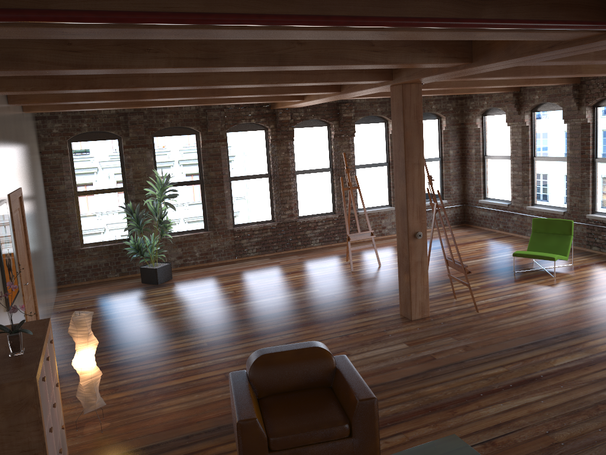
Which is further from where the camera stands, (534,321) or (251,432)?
(534,321)

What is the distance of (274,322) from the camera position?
7.23m

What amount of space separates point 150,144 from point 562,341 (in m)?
7.68

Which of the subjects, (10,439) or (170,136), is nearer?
(10,439)

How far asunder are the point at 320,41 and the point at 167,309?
17.1 ft

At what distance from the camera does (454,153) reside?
1282cm

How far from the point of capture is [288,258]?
1087cm

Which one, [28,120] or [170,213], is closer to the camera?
[28,120]

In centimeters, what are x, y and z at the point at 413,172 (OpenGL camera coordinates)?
(142, 40, -673)

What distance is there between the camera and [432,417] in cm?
462

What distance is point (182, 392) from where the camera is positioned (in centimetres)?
539

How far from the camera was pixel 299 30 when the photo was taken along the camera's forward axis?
2924 mm

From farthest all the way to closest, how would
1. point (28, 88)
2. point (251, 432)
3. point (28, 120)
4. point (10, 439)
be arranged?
point (28, 120) > point (28, 88) > point (251, 432) > point (10, 439)

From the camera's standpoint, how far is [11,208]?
18.2 ft

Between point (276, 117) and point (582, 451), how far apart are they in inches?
327

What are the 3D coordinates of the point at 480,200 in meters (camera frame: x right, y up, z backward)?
(4.23, 0.06, -12.52)

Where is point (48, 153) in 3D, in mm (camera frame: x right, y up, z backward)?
(-4593, 902, -9451)

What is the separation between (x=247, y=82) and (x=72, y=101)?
2349mm

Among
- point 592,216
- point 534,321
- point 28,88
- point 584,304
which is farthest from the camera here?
point 592,216

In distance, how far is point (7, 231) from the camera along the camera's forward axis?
509 cm

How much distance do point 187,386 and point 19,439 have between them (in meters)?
2.46

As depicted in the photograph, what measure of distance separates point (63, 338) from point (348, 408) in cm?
479

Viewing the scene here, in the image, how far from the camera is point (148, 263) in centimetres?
989
